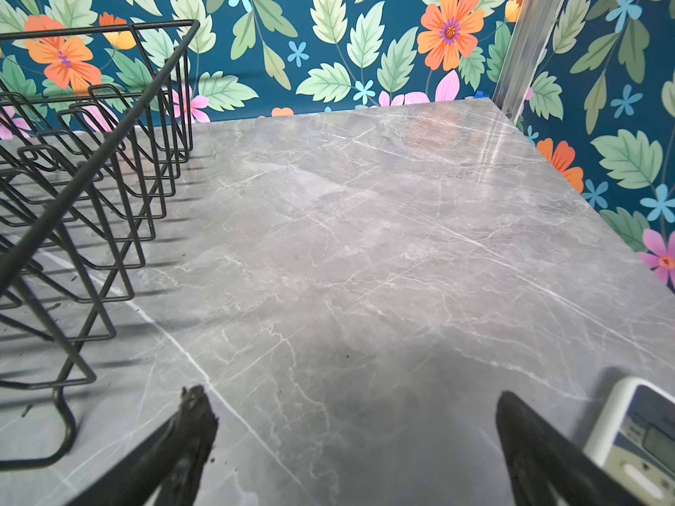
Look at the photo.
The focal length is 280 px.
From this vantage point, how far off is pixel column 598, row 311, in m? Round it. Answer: Its depth is about 0.19 m.
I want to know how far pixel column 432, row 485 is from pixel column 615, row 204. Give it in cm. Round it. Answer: The distance is about 33 cm.
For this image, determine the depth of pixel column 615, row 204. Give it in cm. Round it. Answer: 29 cm.
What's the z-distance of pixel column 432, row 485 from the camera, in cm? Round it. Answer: It's about 14 cm away.
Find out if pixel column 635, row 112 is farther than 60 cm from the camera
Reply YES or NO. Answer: NO
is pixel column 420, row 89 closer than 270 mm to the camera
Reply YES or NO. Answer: NO
